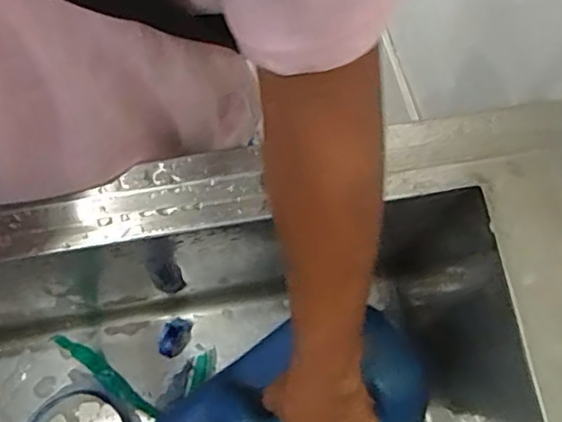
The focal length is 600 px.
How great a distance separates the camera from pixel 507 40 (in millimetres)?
528

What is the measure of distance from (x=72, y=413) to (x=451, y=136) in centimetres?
59.7

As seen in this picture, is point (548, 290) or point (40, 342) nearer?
point (548, 290)

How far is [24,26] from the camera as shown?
0.846 ft

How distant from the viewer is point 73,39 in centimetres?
29.5

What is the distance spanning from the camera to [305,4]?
26.2 cm

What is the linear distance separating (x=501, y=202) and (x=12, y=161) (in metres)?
0.330

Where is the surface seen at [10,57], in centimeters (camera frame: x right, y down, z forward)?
(-11.8, -6.7, 26.5)

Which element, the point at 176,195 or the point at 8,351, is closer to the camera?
the point at 176,195

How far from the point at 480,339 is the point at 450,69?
1.005 ft

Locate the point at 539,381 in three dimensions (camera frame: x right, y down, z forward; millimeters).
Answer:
(178, 117, 412)

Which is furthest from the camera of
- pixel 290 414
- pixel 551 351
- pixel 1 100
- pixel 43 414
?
pixel 43 414

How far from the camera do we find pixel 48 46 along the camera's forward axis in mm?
277

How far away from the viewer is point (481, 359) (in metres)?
0.601

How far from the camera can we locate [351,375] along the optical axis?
442mm

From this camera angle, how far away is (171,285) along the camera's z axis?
0.805m

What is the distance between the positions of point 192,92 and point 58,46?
0.156 m

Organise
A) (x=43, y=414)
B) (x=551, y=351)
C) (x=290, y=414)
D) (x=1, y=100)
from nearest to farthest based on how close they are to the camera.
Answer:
(x=1, y=100) → (x=551, y=351) → (x=290, y=414) → (x=43, y=414)

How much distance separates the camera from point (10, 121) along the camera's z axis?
11.82 inches

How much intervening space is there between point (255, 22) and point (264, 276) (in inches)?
22.34

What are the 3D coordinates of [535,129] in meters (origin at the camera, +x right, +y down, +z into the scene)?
(0.193, -0.062, 0.455)

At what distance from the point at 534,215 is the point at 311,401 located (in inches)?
8.47

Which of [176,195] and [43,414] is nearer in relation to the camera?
[176,195]
